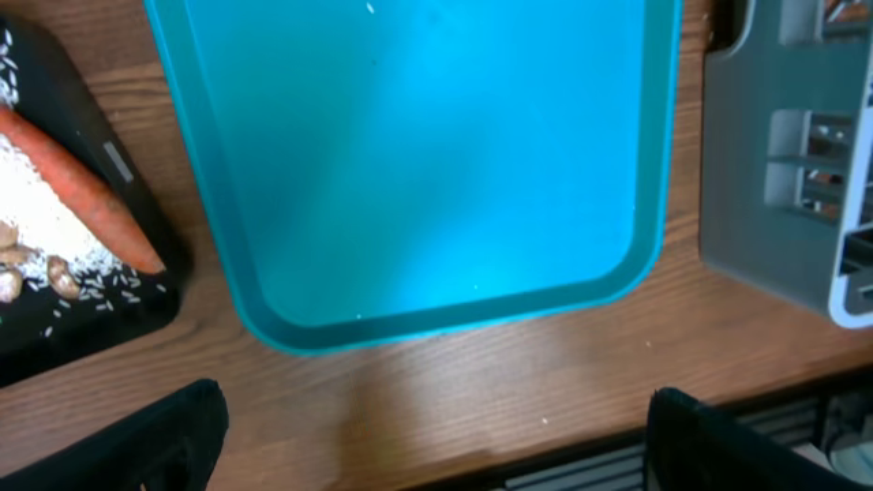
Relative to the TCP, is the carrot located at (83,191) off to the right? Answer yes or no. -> no
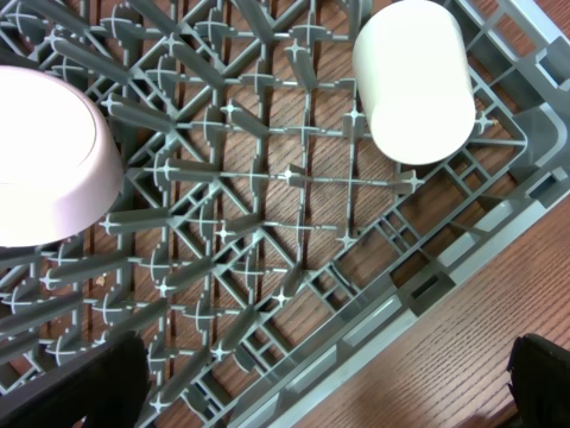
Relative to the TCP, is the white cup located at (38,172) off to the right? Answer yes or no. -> no
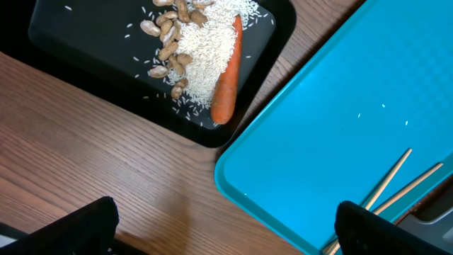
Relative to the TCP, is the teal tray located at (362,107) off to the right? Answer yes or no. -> yes
